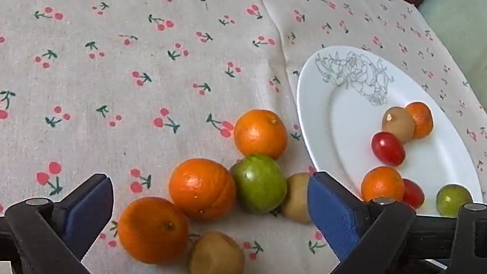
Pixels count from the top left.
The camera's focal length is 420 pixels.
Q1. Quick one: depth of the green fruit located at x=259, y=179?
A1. Around 8.3 inches

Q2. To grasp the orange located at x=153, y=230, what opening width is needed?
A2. Around 1.2 inches

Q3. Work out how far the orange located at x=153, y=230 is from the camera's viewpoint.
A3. Around 6.7 inches

